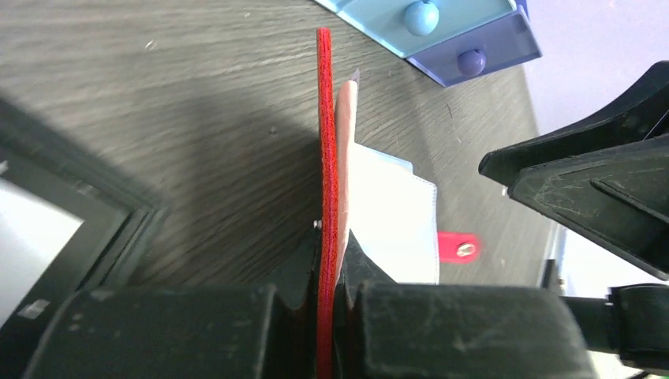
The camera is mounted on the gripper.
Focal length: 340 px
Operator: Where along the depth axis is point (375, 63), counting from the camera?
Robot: Approx. 21.8 cm.
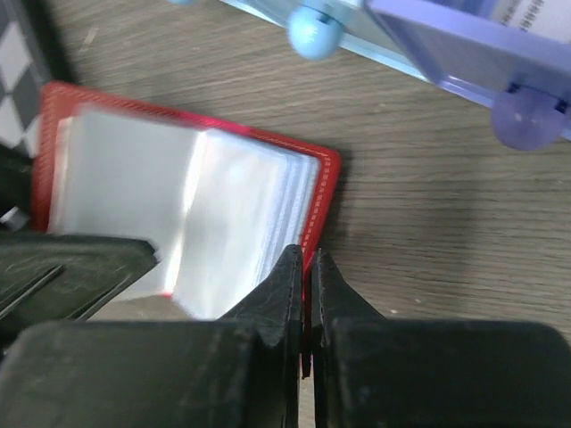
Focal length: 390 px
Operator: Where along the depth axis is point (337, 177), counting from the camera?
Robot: Approx. 16.4 cm.
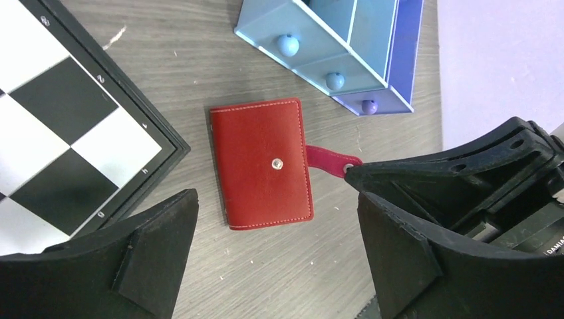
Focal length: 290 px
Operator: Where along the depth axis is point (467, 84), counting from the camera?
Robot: Approx. 63.8 cm.
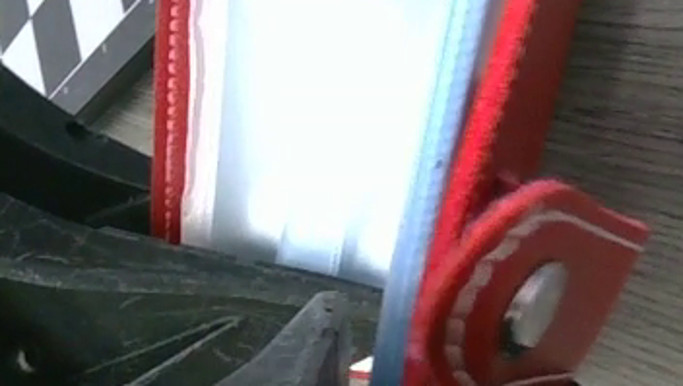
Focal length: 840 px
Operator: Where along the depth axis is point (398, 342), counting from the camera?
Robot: Approx. 10.6 cm.
